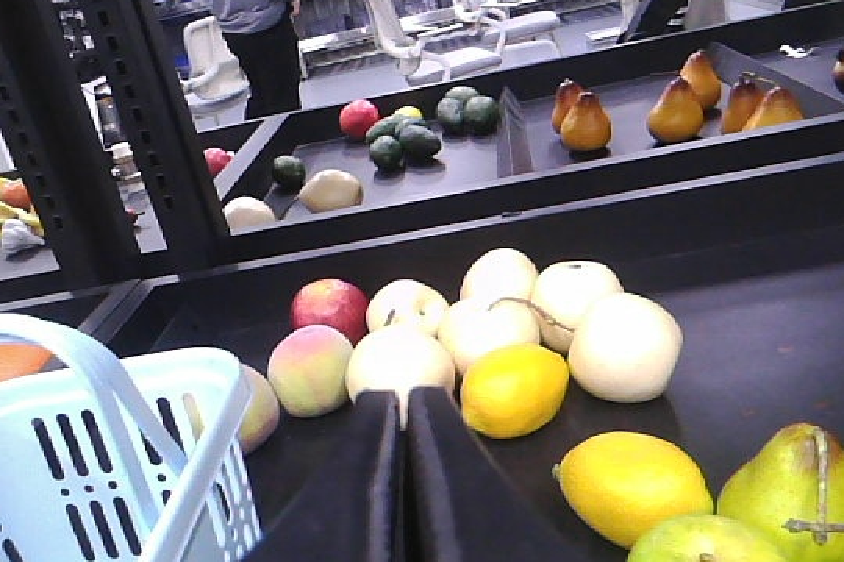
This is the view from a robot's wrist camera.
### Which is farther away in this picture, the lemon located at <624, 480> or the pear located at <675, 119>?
The pear

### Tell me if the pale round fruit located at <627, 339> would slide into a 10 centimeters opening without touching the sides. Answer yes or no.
Yes

